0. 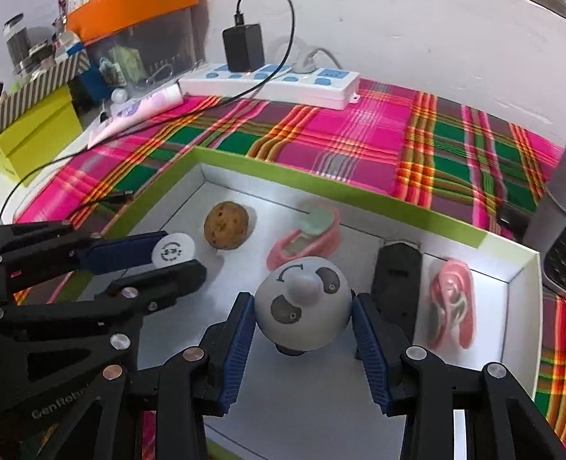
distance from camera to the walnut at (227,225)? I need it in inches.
6 in.
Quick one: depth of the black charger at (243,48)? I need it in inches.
12 in.
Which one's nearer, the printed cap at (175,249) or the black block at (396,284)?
The black block.
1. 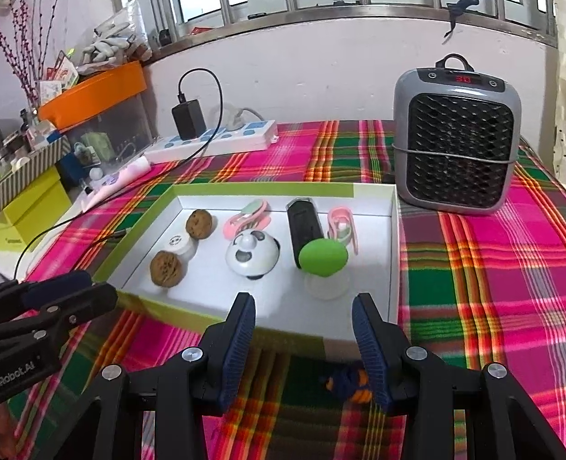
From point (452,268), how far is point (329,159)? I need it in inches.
9 in.
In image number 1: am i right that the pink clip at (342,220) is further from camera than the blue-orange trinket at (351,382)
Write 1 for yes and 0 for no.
1
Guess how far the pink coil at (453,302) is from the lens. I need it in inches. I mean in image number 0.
5 in.
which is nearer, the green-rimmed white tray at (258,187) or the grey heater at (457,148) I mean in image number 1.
The grey heater.
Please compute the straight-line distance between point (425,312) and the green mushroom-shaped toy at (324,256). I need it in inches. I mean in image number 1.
3 in.
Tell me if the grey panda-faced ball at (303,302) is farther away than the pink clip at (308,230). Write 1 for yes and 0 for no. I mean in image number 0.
0
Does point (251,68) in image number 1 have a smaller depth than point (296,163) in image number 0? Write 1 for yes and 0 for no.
0
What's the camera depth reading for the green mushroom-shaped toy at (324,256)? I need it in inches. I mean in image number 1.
7 in.
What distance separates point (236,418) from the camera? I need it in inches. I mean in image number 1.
5 in.
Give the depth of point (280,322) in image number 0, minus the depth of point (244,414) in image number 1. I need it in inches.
-1 in.
